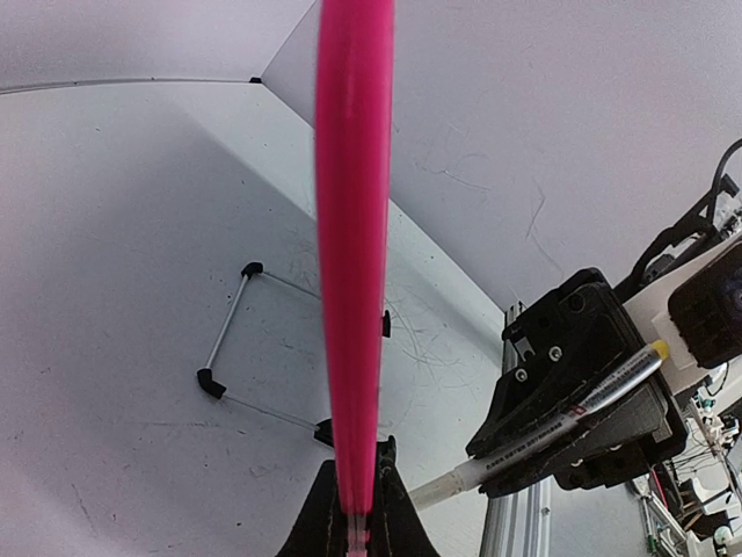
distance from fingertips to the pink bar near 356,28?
approx 9.7 centimeters
